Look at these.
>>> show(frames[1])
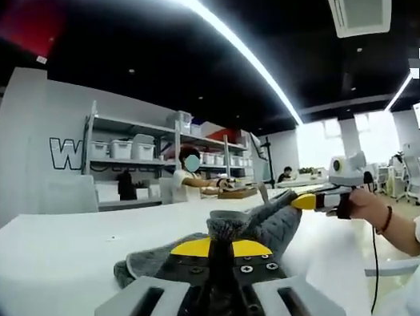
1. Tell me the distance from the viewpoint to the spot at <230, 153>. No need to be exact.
~4.61 meters
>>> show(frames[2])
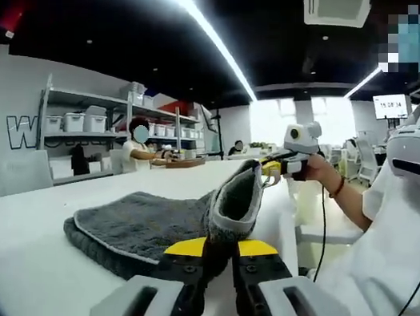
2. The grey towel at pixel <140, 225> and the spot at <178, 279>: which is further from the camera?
The grey towel at pixel <140, 225>
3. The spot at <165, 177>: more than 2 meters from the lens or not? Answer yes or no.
No
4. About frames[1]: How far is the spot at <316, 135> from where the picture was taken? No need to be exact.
~4.79 meters
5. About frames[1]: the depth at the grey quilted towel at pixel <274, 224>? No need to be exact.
~0.22 meters
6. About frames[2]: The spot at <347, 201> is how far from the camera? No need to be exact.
~0.31 meters
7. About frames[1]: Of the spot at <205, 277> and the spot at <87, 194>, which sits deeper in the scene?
The spot at <87, 194>
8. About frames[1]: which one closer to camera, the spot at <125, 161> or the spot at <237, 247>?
The spot at <237, 247>
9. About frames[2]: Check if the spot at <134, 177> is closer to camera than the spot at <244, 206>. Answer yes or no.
No
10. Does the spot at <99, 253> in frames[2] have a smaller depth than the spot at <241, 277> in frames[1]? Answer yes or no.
No
